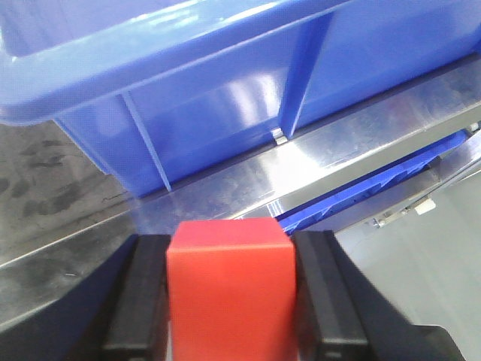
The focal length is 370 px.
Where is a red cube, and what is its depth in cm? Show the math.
Position in the image: (227, 283)
Edges: (168, 289), (296, 289)
Size in the image = 296 − 168 = 128 px
Real size ≈ 3.4 cm
Distance = focal length × real size ÷ size in the image = 370 × 3.4 ÷ 128 = 9.8 cm
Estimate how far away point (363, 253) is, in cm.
121.1
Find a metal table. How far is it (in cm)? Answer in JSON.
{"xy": [68, 249], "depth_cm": 24.9}
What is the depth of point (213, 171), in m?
0.274
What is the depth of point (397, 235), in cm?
122.8
